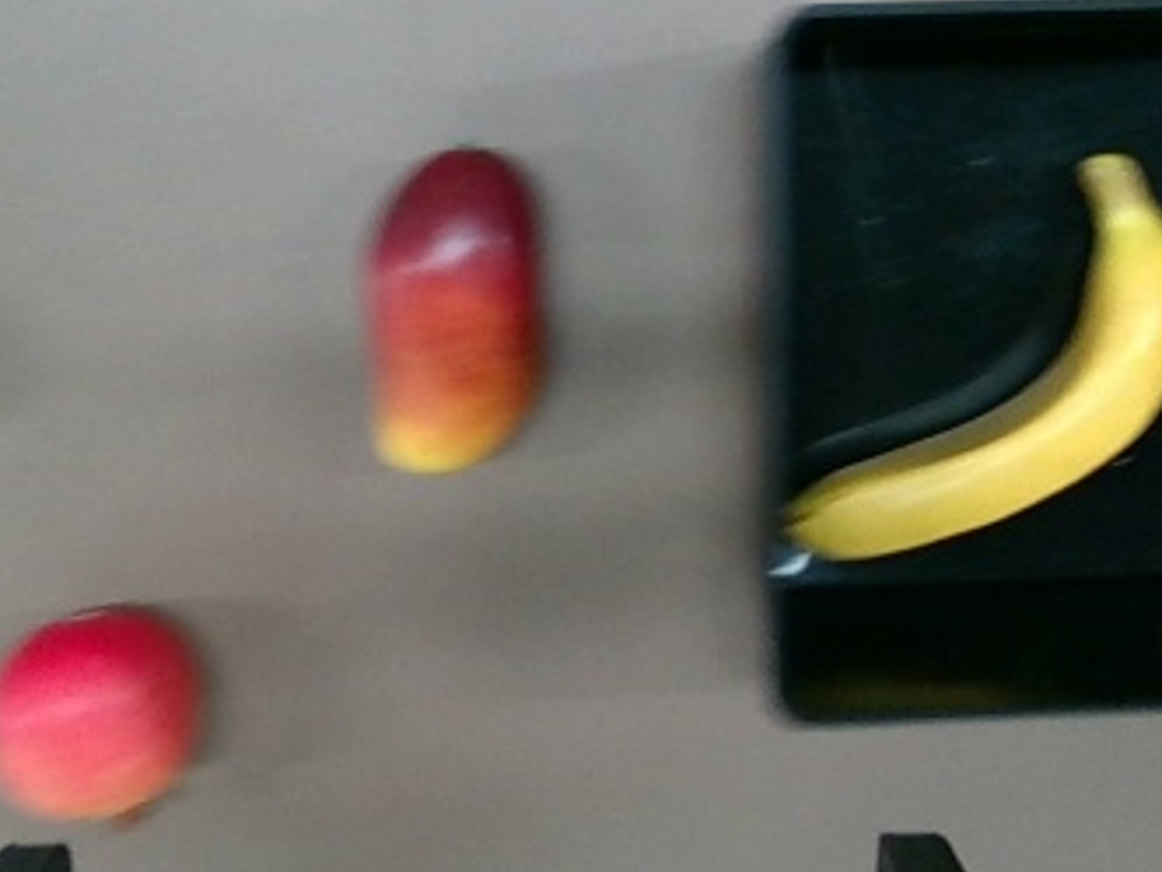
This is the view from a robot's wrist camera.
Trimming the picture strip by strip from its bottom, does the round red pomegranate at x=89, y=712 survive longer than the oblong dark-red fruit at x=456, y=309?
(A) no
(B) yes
(A)
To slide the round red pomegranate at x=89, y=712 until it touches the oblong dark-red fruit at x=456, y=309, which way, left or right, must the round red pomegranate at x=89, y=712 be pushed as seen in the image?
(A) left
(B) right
(B)
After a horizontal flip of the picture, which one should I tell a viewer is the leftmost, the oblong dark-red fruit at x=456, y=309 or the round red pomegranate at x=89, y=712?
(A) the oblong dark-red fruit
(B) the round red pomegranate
(A)
